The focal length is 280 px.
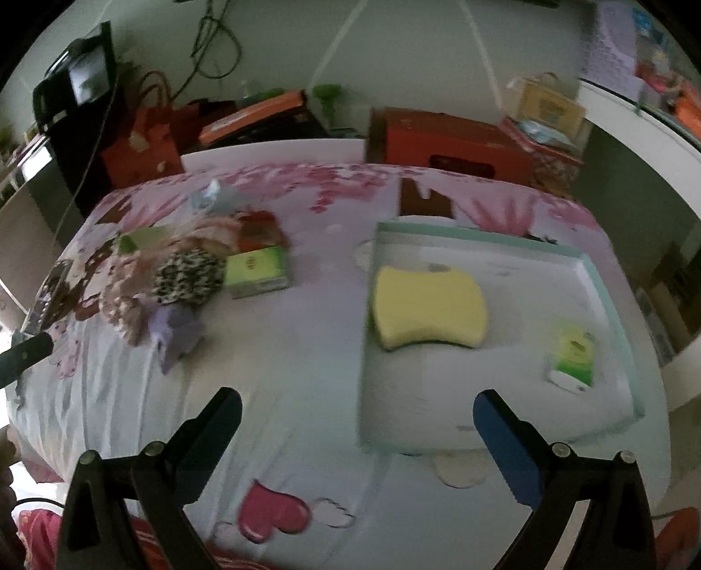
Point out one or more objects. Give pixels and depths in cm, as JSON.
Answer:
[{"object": "yellow sponge", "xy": [429, 308], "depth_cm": 22.3}, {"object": "white tray", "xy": [485, 242], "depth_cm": 29.8}, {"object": "green tissue pack", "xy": [574, 356], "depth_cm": 18.7}, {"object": "red box", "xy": [445, 145], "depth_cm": 49.5}]

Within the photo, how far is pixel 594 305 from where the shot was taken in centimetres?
24.8

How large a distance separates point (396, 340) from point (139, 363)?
0.253 meters

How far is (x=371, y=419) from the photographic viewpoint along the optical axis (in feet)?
0.626

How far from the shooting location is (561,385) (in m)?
0.190

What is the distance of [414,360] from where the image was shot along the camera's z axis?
0.223 metres

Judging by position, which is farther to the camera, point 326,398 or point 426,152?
point 426,152

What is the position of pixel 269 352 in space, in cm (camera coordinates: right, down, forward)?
(-7.1, 5.8, 23.1)

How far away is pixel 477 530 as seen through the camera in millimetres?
126

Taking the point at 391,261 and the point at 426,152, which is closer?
the point at 391,261

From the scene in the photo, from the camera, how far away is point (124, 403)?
187mm

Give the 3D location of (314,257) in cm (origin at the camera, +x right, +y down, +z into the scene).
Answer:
(-4.1, -3.1, 30.9)

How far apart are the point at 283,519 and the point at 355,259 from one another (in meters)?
0.258

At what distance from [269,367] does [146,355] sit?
14.1 cm

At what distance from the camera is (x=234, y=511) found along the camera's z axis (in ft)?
0.459

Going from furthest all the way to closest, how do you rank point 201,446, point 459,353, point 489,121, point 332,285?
point 489,121 > point 332,285 > point 459,353 > point 201,446

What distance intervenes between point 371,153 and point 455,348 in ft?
1.560

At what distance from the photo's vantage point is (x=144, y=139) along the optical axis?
46.8 centimetres
